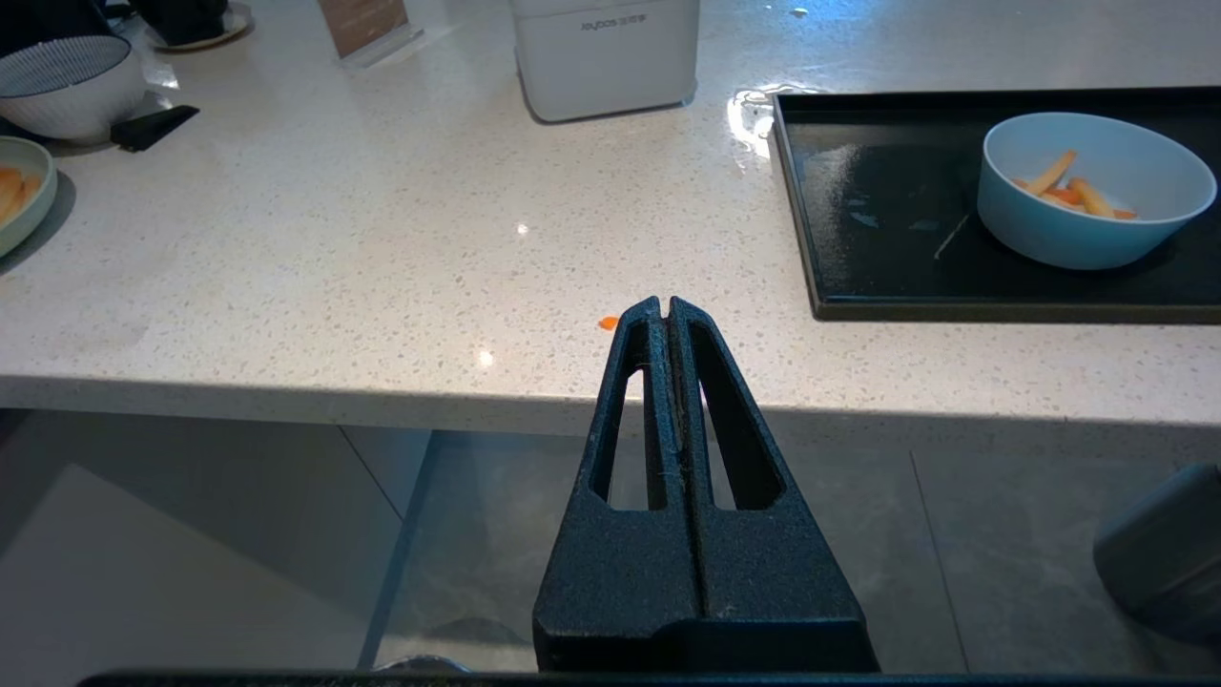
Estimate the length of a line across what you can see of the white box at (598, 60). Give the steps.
Real span ≈ 14.3 cm
Opposite edges: (518, 60), (695, 60)
Span in pixels = 695 - 518 = 177 px
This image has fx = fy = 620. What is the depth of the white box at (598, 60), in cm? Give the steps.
Depth = focal length × real span / span in pixels = 620 × 14.3 / 177 = 50.1 cm
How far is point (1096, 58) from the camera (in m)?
0.57
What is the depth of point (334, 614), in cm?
81.9
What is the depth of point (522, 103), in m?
0.55
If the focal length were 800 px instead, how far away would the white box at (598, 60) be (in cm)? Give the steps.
Depth = focal length × real span / span in pixels = 800 × 14.3 / 177 = 64.6 cm
